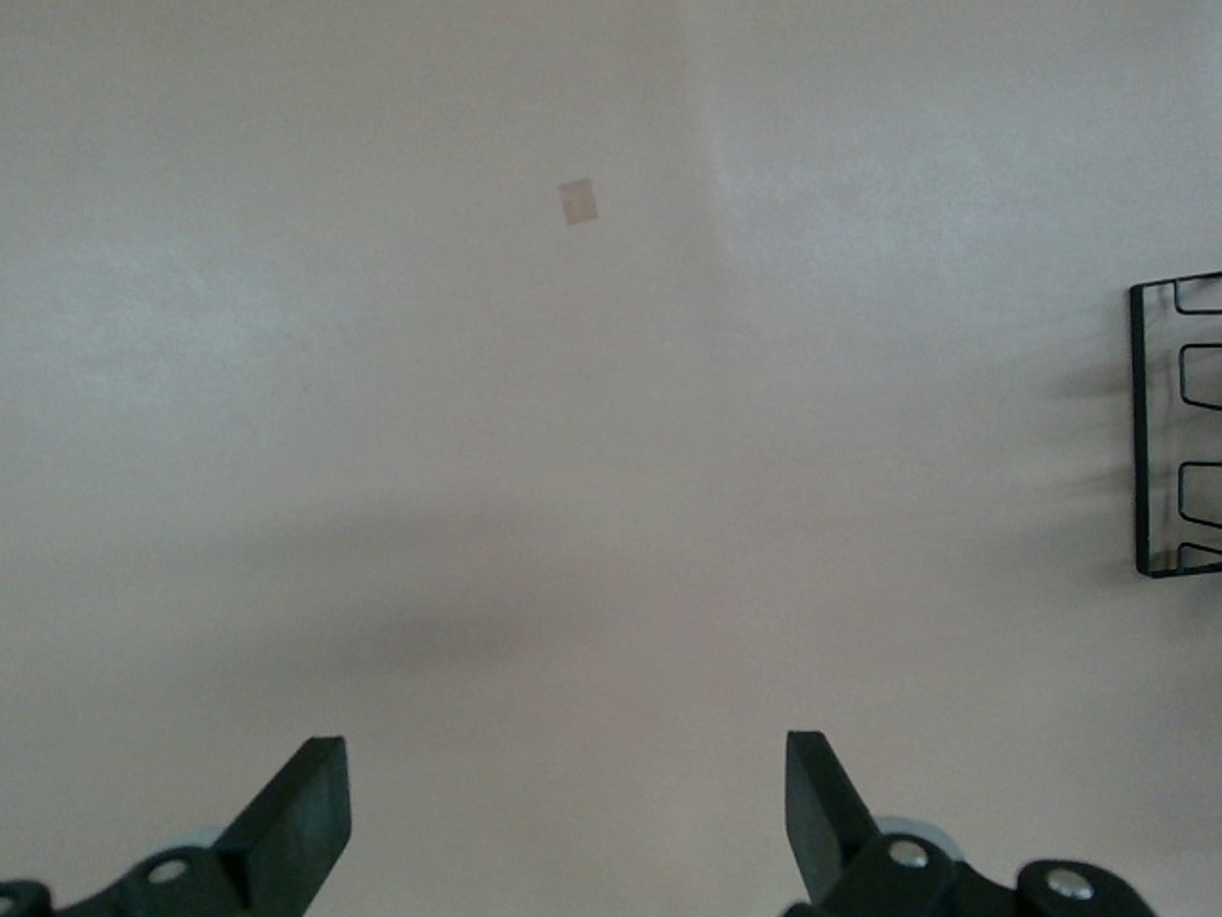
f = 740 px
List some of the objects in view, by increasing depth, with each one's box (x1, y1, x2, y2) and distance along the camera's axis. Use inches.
- beige square sticker: [559, 178, 598, 225], 21.3 in
- black wire rack: [1130, 271, 1222, 579], 22.4 in

